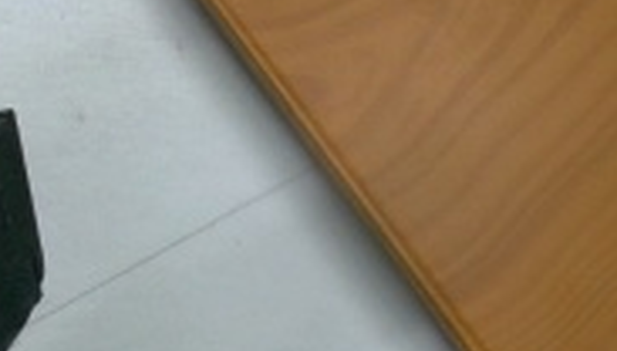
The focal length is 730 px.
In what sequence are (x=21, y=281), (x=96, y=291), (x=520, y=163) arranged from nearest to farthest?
1. (x=21, y=281)
2. (x=96, y=291)
3. (x=520, y=163)

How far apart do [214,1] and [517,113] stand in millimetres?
89

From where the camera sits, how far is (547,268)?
0.185 metres

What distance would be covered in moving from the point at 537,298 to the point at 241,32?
10.3 centimetres

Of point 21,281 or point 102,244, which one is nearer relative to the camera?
point 21,281

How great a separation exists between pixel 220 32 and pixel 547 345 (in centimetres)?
12.1

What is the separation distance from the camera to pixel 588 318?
180 millimetres

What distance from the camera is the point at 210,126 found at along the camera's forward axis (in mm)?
194

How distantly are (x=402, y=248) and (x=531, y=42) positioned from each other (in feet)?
0.273

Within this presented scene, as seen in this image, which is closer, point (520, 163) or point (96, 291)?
point (96, 291)

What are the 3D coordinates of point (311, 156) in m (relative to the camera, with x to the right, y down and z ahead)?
(0.001, -0.005, 0.194)

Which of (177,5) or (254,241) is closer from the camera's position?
(254,241)

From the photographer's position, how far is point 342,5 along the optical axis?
213 mm

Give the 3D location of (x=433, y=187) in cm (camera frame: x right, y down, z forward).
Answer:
(3.3, 0.3, 19.0)

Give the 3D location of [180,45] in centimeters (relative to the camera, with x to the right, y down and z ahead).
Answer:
(-3.5, -3.5, 20.4)

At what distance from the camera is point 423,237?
0.602ft

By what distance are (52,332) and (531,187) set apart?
12.5 centimetres

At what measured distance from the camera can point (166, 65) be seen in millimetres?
201

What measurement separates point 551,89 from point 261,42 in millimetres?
84

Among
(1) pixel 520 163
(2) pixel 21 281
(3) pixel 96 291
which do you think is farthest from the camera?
(1) pixel 520 163

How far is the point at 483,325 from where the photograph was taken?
175 mm

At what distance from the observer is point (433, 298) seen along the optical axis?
169 mm

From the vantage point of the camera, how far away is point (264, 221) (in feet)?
0.602
